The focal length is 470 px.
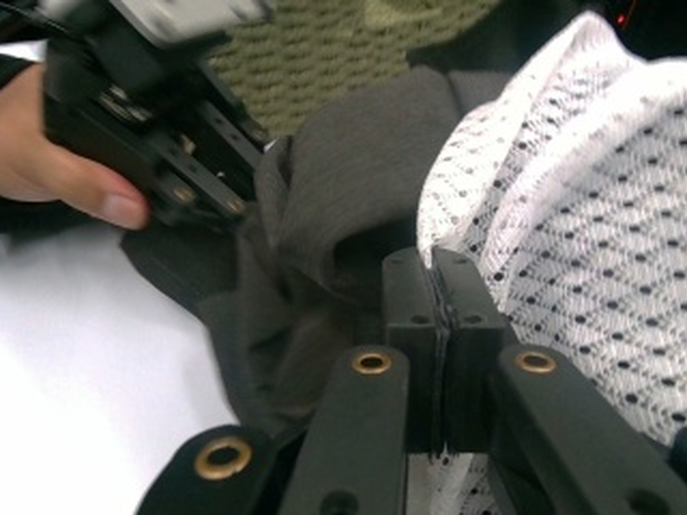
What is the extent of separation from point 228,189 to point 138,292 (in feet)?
0.302

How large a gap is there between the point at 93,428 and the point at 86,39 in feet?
0.522

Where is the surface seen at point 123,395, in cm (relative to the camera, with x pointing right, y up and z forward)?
(-10.1, -6.4, 22.4)

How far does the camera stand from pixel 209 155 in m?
0.227

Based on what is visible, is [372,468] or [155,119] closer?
[372,468]

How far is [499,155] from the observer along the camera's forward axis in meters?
0.124

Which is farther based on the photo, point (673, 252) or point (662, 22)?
point (662, 22)

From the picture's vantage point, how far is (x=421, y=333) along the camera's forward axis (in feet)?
0.254

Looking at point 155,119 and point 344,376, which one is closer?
point 344,376

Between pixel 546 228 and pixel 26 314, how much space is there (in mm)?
256

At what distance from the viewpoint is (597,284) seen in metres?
0.111

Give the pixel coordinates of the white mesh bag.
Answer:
(658, 234)

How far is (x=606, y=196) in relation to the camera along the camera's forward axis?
113mm

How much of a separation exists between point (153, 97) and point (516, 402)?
0.186 meters

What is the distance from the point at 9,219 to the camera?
284 millimetres

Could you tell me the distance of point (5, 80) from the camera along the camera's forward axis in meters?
0.227

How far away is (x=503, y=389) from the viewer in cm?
6.4

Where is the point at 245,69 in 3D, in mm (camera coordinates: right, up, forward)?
(-67, 130, 328)
